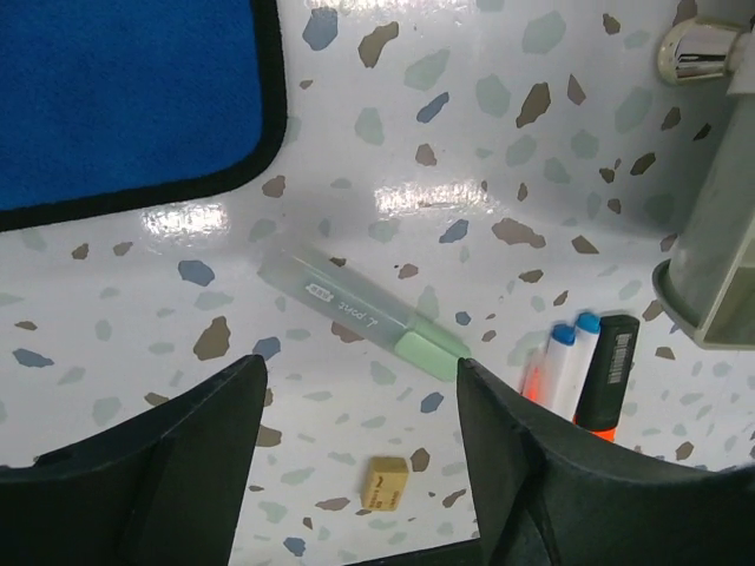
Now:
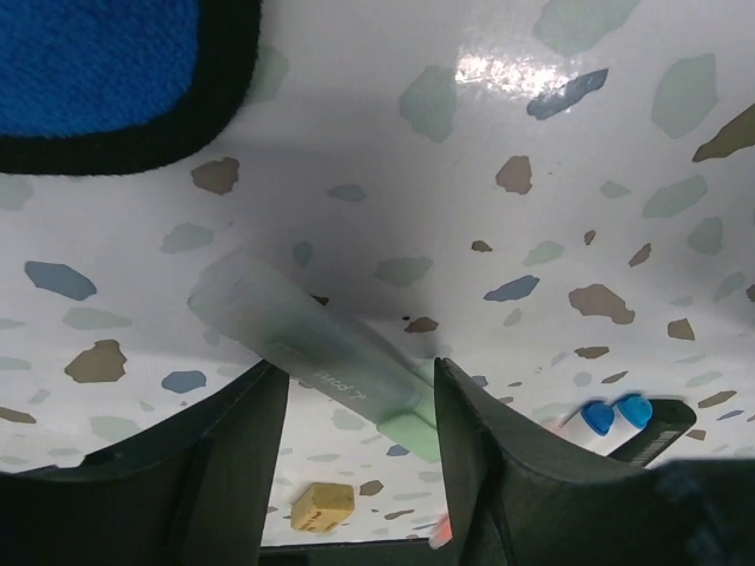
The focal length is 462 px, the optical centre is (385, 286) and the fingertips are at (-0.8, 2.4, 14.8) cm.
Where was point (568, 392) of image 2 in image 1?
[533, 318]
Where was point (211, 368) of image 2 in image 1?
[282, 333]
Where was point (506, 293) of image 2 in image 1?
[452, 235]
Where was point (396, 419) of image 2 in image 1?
[403, 336]
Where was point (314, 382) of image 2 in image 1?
[345, 320]
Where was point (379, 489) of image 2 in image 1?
[427, 461]
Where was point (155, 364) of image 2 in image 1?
[247, 335]
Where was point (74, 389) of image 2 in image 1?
[198, 367]
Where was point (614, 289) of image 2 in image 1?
[519, 220]
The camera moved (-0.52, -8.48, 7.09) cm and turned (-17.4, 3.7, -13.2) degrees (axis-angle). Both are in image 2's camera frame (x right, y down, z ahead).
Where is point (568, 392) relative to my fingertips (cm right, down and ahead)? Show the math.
Match in image 1: (533, 318)
Lens distortion: small
Without the rotation = (533, 318) rotated by (17.4, -3.7, 13.2) degrees = (508, 208)
Disparity in y = 208 − 392 = -184 px
Pixels from centre = 208 − 286 = -78 px
Depth = (focal length × move down − pixels from centre × move ahead) / disparity = (462 × (-8.48) − (-78) × 7.09) / (-184) = (-3917.76 − (-553.02)) / (-184) = -3364.74 / (-184) = 18.3 cm
Right of the camera = (x − centre x) × depth / focal length = (568 − 385) × 18.3 / 462 = 7.2 cm
Down from the camera = (y − centre y) × depth / focal length = (392 − 286) × 18.3 / 462 = 4.2 cm
From the fingertips = (right, down, depth) − fingertips = (7.2, 4.2, 18.3) − (-0.8, 2.4, 14.8) = (8.0, 1.8, 3.5) cm
Between the fingers? no
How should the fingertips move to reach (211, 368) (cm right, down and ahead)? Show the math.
Match in image 1: (282, 333)
Lens distortion: small
Without the rotation = (282, 333) rotated by (17.4, -3.7, 13.2) degrees = (256, 162)
Disparity in y = 162 − 368 = -206 px
Pixels from centre = 162 − 286 = -124 px
Depth = (focal length × move down − pixels from centre × move ahead) / disparity = (462 × (-8.48) − (-124) × 7.09) / (-206) = (-3917.76 − (-879.16)) / (-206) = -3038.6 / (-206) = 14.8 cm
Right of the camera = (x − centre x) × depth / focal length = (211 − 385) × 14.8 / 462 = -5.6 cm
Down from the camera = (y − centre y) × depth / focal length = (368 − 286) × 14.8 / 462 = 2.6 cm
From the fingertips = (right, down, depth) − fingertips = (-5.6, 2.6, 14.8) − (-0.8, 2.4, 14.8) = (-4.8, 0.2, 0.0) cm
Between the fingers? maybe
